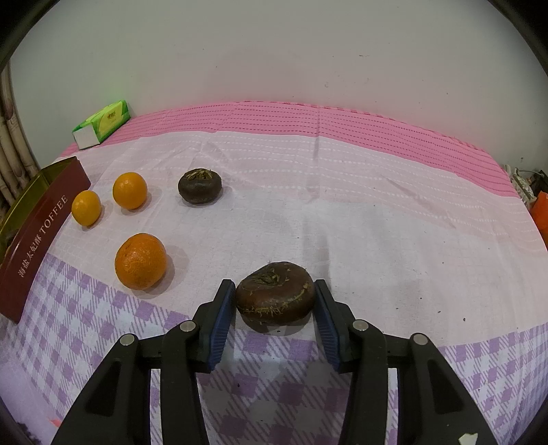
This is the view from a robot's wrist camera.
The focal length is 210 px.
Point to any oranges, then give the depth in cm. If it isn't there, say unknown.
[140, 261], 10.6 centimeters

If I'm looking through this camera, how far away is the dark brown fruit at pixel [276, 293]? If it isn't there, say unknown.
9.5 centimeters.

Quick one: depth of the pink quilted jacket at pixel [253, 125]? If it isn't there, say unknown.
unknown

